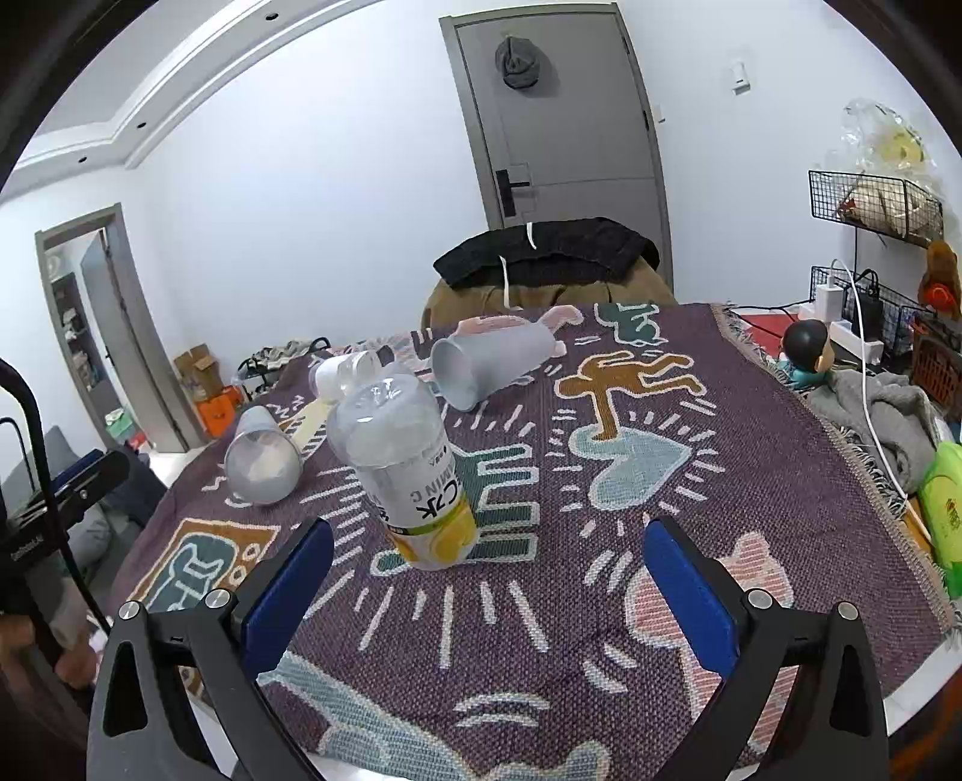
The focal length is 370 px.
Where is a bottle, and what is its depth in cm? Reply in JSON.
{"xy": [389, 432], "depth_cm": 18.9}
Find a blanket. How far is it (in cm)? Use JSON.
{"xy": [542, 657], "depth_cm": 17.4}
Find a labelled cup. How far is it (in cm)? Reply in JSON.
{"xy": [262, 462], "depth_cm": 33.1}
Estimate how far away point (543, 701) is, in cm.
15.1
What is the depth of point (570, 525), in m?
0.25
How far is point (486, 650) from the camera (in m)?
0.18
